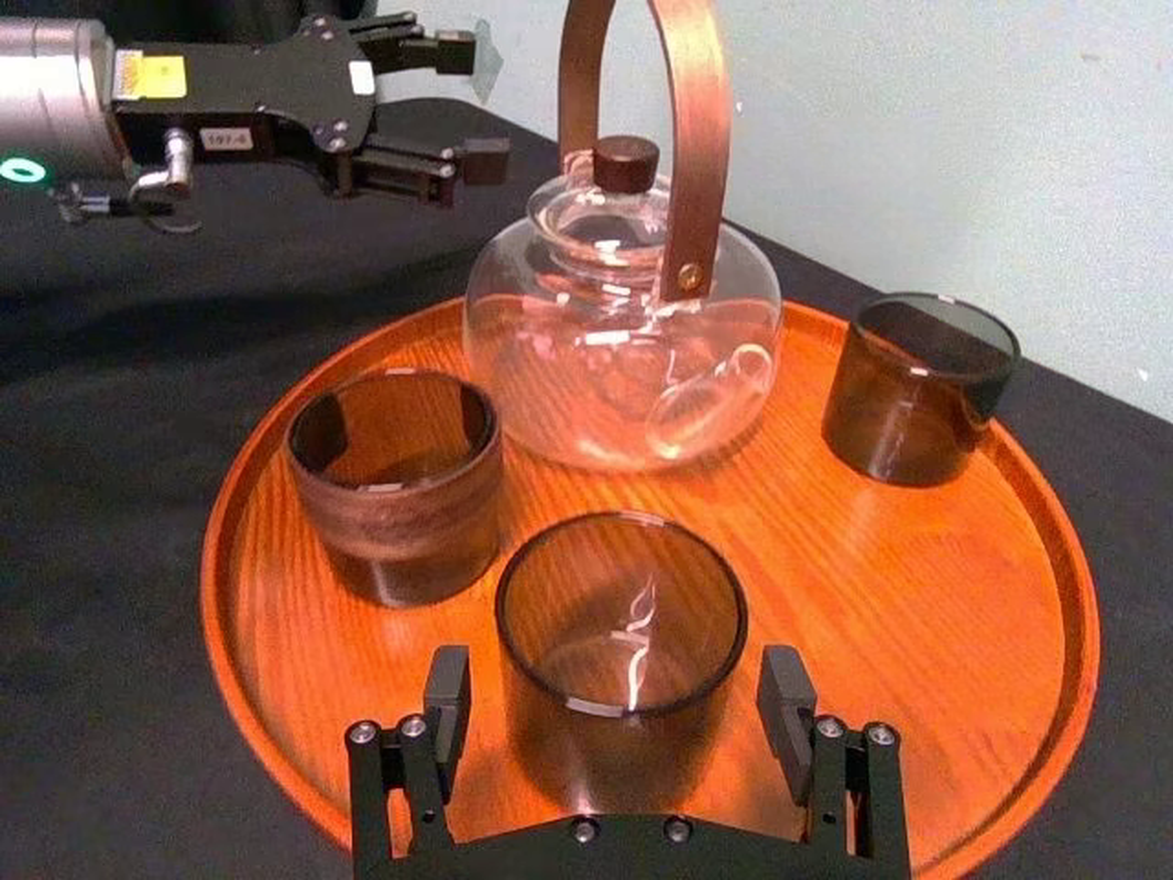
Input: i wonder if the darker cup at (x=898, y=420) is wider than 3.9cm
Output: Yes
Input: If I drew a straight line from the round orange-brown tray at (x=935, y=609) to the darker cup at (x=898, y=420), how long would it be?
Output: About 7.8cm
